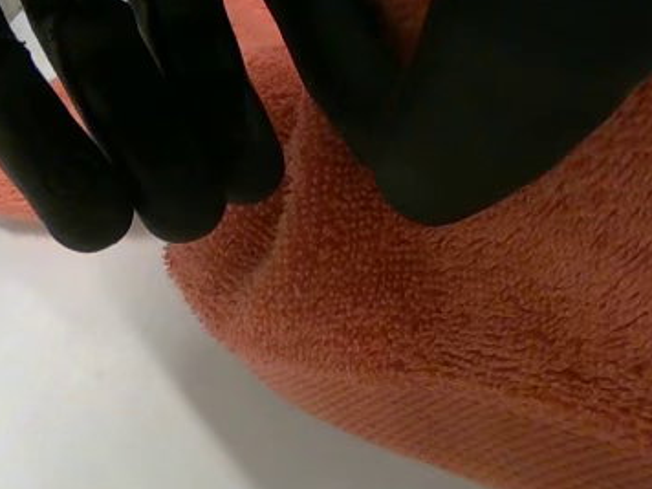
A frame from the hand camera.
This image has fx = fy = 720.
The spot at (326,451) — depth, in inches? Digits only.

5.9

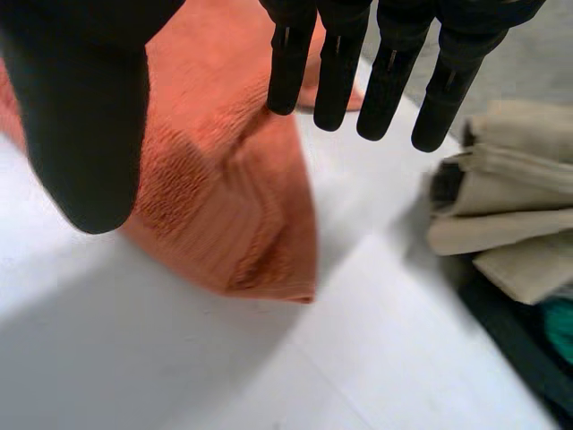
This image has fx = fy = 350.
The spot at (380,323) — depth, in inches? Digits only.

7.6

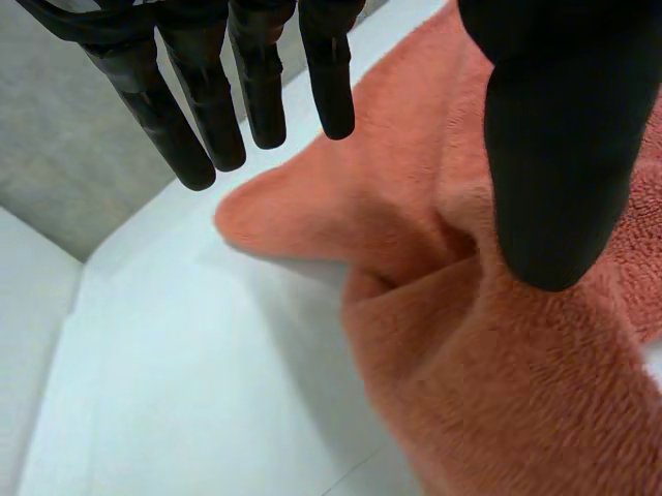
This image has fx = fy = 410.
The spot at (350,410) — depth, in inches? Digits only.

7.2

